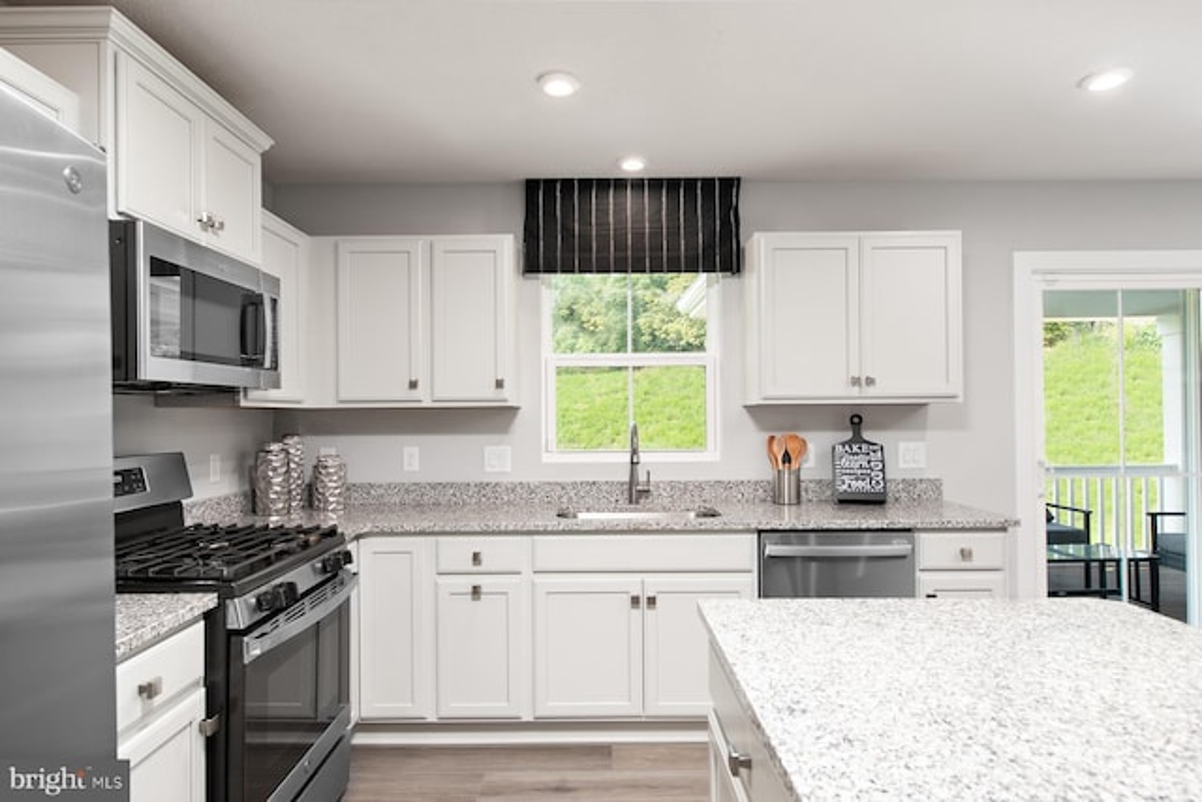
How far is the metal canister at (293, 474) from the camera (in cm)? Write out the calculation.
Opposite edges: (292, 434), (299, 513)
Real size across the view ≈ 34.4 cm
Apparent size = √((299 − 292)² + (513 − 434)²) = 79 px
Focal length ≈ 730 px
Distance from the camera = focal length × real size ÷ apparent size = 730 × 34.4 ÷ 79 = 317.9 cm
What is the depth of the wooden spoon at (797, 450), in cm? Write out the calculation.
Opposite edges: (796, 433), (796, 468)
Real size across the view ≈ 16.4 cm
Apparent size = 468 − 433 = 35 px
Distance from the camera = focal length × real size ÷ apparent size = 730 × 16.4 ÷ 35 = 342.1 cm
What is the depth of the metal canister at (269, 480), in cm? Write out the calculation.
Opposite edges: (270, 442), (272, 518)
Real size across the view ≈ 32.1 cm
Apparent size = √((272 − 270)² + (518 − 442)²) = 76 px
Distance from the camera = focal length × real size ÷ apparent size = 730 × 32.1 ÷ 76 = 308.3 cm
